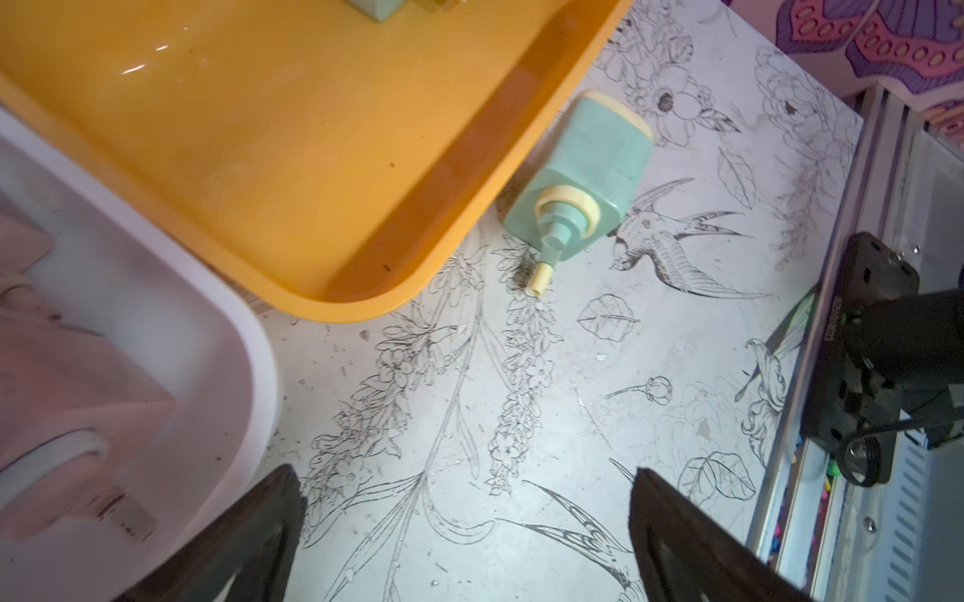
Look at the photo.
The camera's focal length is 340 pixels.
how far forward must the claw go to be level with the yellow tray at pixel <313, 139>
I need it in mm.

About 183mm.

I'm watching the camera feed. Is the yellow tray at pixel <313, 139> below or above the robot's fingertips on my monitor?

Above.

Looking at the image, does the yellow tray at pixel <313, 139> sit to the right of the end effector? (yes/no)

No.

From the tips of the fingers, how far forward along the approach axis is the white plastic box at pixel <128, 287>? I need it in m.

About 0.106m.

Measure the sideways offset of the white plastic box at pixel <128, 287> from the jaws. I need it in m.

Left by 0.186m.

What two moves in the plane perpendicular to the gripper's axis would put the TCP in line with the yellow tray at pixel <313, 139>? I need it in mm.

Left by 102mm and up by 73mm.

